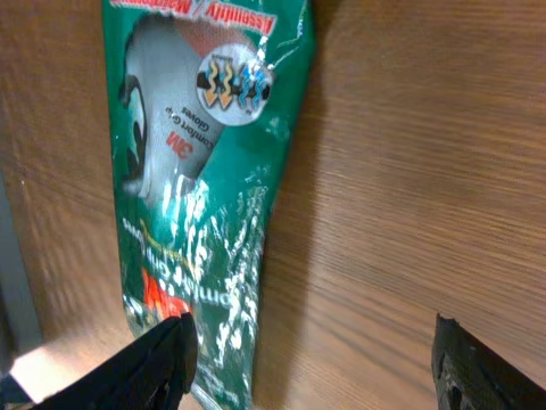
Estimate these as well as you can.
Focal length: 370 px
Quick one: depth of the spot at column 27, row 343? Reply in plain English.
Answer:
I'd estimate 45.2 cm.
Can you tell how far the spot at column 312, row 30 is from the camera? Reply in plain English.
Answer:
I'd say 13.6 cm.
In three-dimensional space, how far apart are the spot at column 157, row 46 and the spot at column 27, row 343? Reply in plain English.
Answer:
Looks like 43.5 cm.
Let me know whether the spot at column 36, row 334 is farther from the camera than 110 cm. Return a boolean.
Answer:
false
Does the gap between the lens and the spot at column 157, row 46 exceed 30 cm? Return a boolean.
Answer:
false
